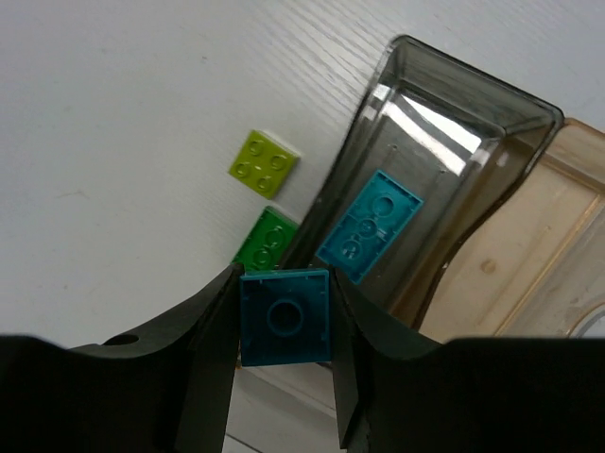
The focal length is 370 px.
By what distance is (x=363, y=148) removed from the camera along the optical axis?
231 mm

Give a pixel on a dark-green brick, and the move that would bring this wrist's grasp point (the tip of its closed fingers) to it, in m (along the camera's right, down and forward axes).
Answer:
(265, 241), offset (-0.019, -0.011, 0.096)

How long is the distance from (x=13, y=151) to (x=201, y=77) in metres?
0.158

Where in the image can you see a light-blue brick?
(285,320)

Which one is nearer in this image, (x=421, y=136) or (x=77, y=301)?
(x=421, y=136)

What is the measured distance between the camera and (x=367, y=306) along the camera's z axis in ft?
0.328

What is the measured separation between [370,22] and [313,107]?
58mm

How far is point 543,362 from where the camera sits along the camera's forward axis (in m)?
0.032

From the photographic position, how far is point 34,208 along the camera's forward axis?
0.918ft

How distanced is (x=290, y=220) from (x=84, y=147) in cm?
15.8

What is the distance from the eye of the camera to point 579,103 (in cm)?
20.9

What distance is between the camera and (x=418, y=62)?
17.4cm

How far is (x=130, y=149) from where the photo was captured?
0.842 ft

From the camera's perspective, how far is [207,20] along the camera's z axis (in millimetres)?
230

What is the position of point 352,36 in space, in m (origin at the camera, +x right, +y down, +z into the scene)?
(0.029, -0.117, 0.219)

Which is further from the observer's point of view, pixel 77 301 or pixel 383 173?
pixel 77 301

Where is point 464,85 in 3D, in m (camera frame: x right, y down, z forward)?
(0.076, -0.069, 0.172)

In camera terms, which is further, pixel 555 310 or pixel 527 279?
pixel 527 279

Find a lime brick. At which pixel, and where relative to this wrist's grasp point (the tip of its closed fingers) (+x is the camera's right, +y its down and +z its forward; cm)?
[264,164], offset (-1.7, -5.8, 7.6)
